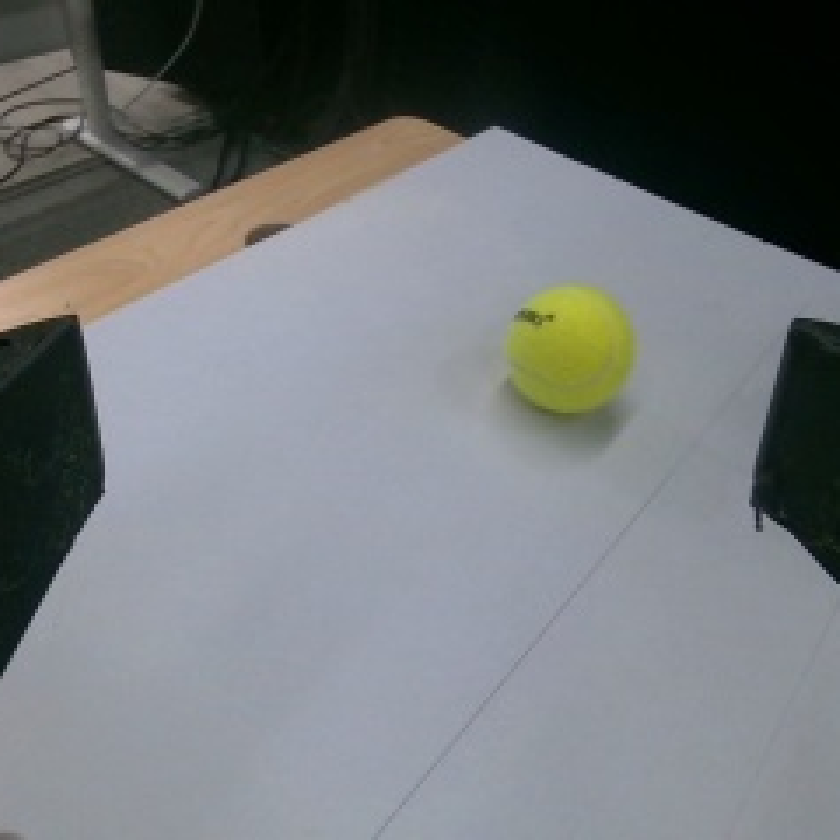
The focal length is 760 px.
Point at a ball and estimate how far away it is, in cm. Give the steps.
Position in the image: (572, 351)
Edges: (505, 350), (635, 350)
Size in pixels = 635 - 505 = 130 px
True size ≈ 6.5 cm
Distance = focal length * true size / size in pixels = 760 * 6.5 / 130 = 38.0 cm
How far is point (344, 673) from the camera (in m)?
0.29
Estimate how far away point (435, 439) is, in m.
0.39
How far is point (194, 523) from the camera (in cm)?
34.0
